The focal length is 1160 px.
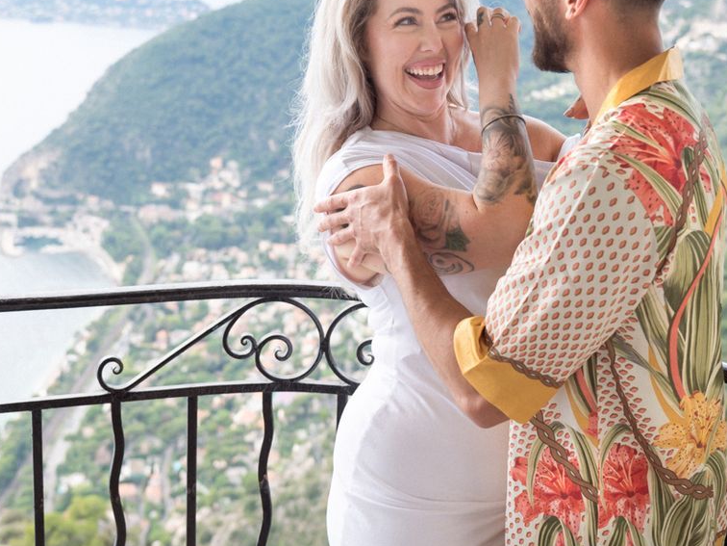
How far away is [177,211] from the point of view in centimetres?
1127

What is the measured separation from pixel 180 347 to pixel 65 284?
24 centimetres

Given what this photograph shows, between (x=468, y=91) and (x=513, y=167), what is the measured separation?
1.94ft

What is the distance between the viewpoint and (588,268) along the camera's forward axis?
131 cm

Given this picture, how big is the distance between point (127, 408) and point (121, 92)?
3210 millimetres

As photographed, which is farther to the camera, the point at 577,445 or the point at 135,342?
the point at 135,342

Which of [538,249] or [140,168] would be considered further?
[140,168]

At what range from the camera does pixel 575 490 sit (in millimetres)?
1491

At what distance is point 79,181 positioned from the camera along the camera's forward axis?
11.8m

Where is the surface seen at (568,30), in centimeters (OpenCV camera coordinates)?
(26, -30, 144)

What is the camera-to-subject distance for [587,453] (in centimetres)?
147

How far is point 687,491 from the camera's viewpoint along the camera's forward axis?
4.83 feet

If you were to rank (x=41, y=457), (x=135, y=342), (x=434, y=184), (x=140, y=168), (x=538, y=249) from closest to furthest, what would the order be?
(x=538, y=249) < (x=434, y=184) < (x=41, y=457) < (x=140, y=168) < (x=135, y=342)

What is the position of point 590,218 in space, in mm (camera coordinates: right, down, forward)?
(250, -62, 1295)

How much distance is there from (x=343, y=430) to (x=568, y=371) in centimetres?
49

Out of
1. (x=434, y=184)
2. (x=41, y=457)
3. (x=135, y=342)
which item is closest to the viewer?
(x=434, y=184)

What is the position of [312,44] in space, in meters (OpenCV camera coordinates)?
(-0.08, -0.37, 1.87)

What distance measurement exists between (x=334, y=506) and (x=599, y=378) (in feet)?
1.82

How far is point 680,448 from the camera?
4.78 feet

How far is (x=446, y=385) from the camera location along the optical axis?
5.01ft

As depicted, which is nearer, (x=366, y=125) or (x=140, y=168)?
(x=366, y=125)

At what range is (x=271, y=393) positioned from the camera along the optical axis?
2.31 m

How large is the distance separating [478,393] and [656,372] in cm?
21
